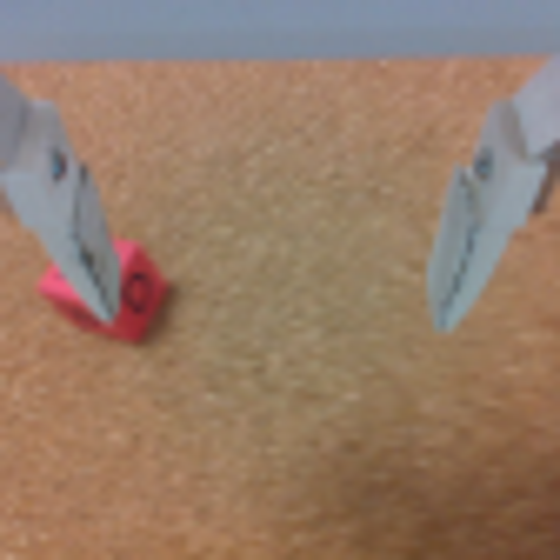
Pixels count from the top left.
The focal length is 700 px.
What's the range from the camera to the pink block located at column 136, row 296?
A) 11.8 inches
B) 18.1 inches
A

Work out how far the pink block located at column 136, row 296 is from the point at column 456, row 416.
A) 5.5 inches
B) 7.7 inches
A

farther from camera: the point at column 336, row 190 than the point at column 456, row 416?
A) No
B) Yes
B

I'd like the distance from the camera to the point at column 10, row 356.
A) 12.4 inches
B) 25.8 inches
C) 17.9 inches
D) 8.6 inches
A

What's the spatial distance between the point at column 10, row 356 and the point at column 130, row 190?
A) 6.0 inches
B) 9.4 inches
C) 3.9 inches
D) 14.5 inches
C

Compare the depth of the point at column 270, row 143 and the point at column 43, row 410; which is closer to the camera?
A) the point at column 270, row 143
B) the point at column 43, row 410
B

